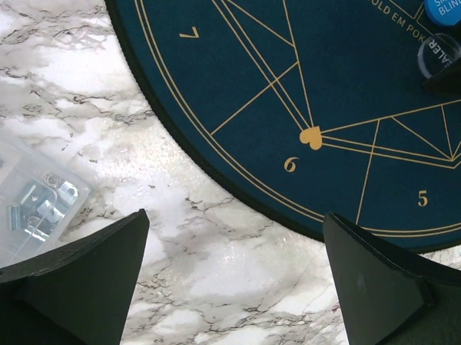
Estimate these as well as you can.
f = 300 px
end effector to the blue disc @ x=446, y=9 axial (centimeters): 25.1
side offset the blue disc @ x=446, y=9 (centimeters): 21.1 to the right
